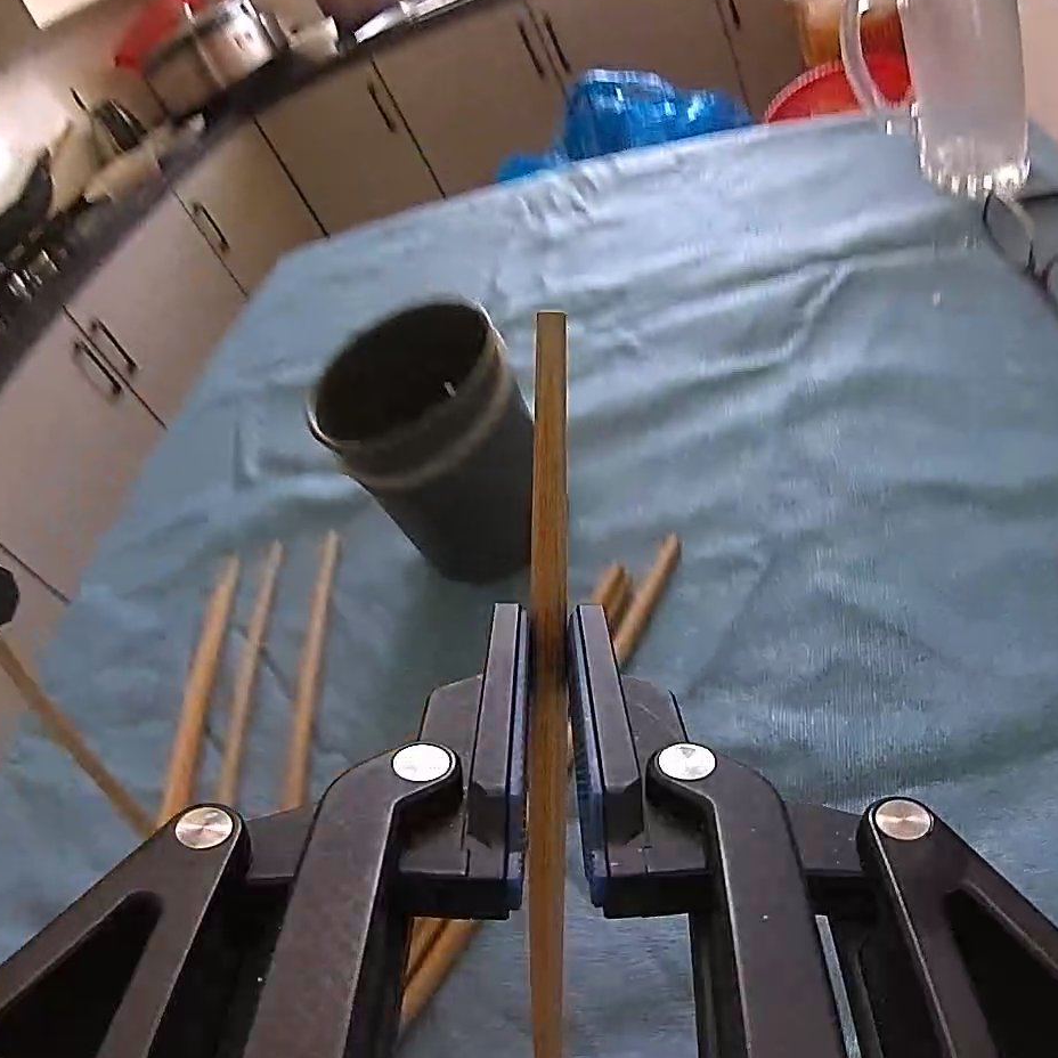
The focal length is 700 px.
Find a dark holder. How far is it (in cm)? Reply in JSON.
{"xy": [432, 464], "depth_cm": 25.2}
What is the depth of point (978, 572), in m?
0.222
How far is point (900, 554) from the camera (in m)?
0.243
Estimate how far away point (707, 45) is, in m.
1.218
